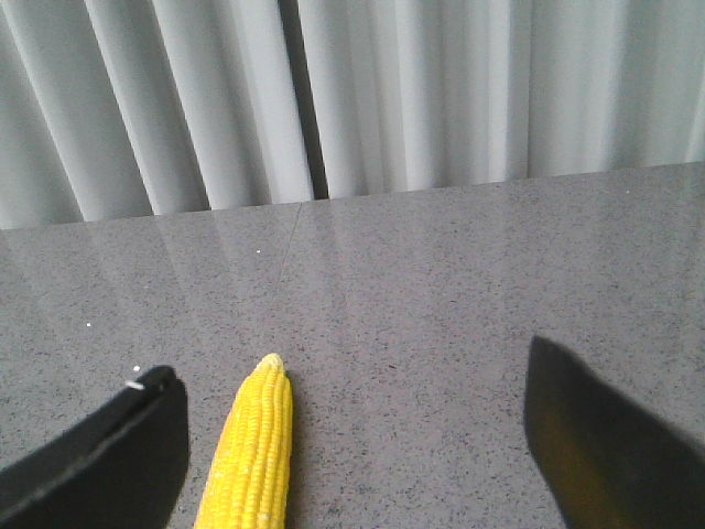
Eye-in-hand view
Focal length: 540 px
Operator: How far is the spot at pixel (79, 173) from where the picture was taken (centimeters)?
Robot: 77.6 centimeters
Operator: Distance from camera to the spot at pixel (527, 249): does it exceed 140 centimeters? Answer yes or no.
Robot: no
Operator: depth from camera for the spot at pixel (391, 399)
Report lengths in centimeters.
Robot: 42.2 centimeters
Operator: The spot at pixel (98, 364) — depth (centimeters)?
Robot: 50.7 centimeters
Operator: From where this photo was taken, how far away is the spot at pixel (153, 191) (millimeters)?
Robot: 780 millimeters
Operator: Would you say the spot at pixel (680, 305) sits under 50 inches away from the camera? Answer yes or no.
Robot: yes
